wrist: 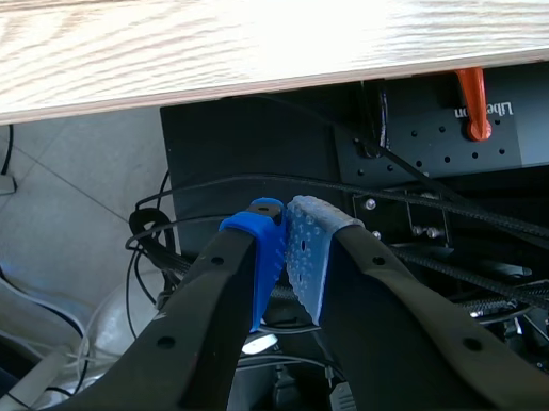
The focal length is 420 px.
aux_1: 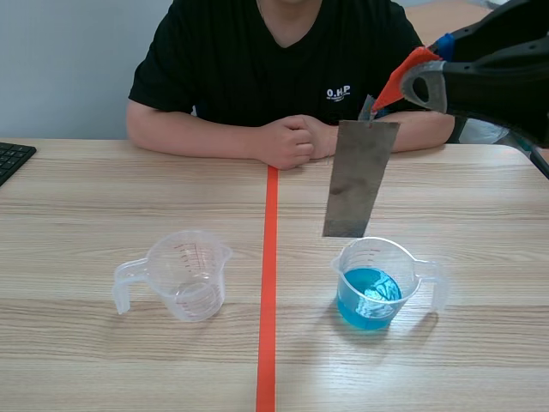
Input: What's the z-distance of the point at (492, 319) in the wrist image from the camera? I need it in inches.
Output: 13.6
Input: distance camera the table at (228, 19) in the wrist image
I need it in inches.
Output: 6.3
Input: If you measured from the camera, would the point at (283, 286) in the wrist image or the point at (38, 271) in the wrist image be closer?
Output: point at (283, 286) in the wrist image
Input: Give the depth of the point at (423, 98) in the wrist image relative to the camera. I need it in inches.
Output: 15.9
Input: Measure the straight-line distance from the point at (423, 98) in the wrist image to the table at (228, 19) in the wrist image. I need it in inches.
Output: 11.5
